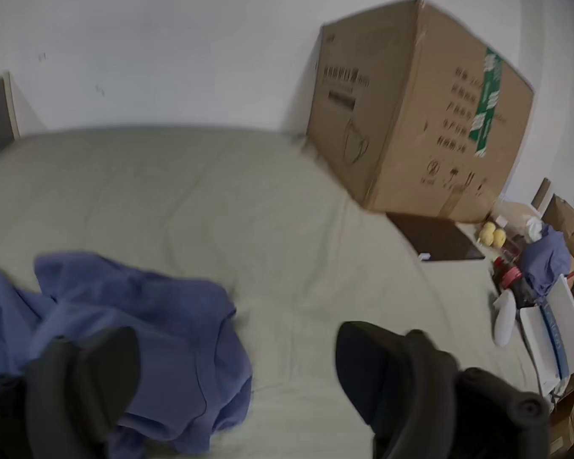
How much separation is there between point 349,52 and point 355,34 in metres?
0.060

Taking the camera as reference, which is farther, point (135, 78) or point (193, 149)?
point (135, 78)

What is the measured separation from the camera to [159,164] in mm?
535

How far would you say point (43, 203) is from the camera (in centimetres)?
32.2

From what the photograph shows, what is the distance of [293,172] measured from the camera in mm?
630

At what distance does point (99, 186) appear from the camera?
0.412 meters

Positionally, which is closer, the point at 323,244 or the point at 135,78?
the point at 323,244

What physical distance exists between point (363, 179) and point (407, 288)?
0.283 m

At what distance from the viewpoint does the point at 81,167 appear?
0.464 m

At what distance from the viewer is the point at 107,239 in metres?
0.307

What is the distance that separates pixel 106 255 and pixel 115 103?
2.819 ft

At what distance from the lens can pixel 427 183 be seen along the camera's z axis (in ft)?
1.717

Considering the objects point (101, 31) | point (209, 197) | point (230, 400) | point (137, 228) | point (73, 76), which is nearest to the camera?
point (230, 400)

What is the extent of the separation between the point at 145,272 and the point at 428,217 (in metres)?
0.660

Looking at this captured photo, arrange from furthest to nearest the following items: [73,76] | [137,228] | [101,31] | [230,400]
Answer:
[73,76] > [101,31] > [137,228] > [230,400]

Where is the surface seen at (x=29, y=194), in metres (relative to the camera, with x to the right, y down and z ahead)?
(-0.590, -0.075, 0.329)

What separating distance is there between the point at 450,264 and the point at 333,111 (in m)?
0.563

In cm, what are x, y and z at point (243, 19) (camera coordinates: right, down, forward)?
(-12.2, -78.9, 66.6)

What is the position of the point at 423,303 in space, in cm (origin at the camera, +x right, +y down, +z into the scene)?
(22.6, 12.0, 34.9)

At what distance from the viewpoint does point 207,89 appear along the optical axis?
81.4 centimetres

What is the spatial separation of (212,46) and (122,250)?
33.03 inches

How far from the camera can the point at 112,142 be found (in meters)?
0.620

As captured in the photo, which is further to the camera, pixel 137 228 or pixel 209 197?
pixel 209 197
